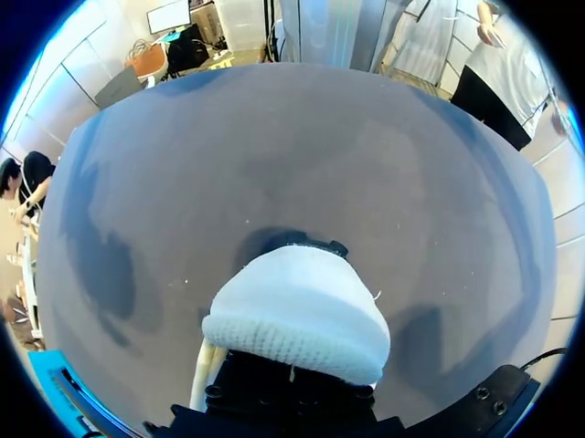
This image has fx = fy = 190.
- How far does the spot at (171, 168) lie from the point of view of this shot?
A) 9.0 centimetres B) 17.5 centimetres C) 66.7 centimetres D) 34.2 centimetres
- B
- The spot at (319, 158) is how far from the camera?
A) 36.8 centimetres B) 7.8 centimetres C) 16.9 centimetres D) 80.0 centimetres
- C
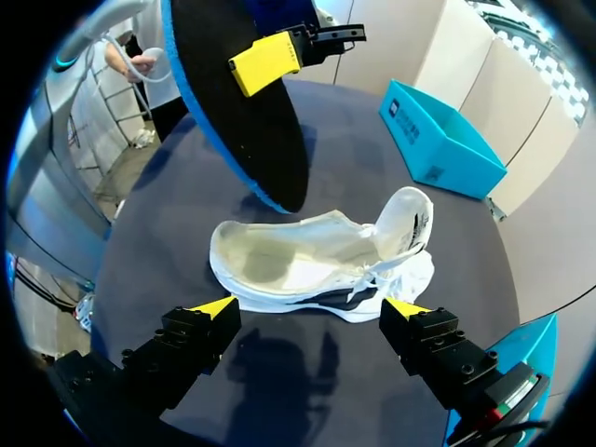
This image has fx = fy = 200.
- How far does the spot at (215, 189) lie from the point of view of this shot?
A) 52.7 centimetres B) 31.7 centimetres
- B
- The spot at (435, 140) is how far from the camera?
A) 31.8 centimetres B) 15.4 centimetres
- A
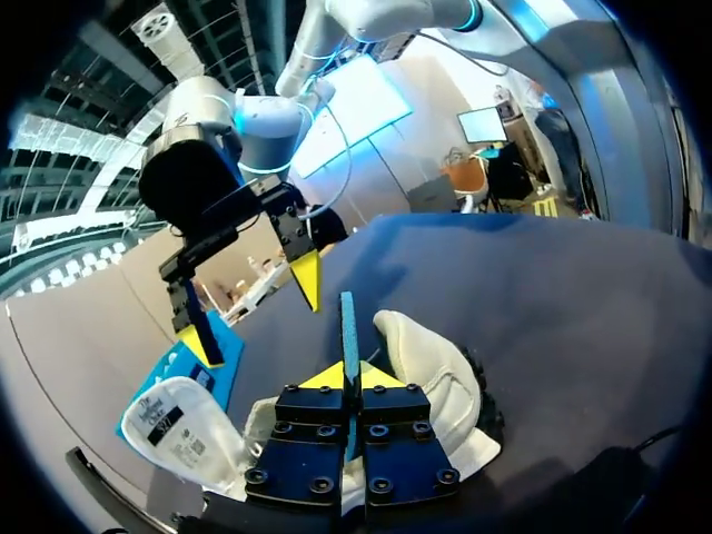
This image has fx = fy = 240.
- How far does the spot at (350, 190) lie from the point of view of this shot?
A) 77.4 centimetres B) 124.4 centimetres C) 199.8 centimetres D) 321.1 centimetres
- C
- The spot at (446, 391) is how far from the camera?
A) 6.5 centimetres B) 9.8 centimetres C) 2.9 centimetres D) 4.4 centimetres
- B
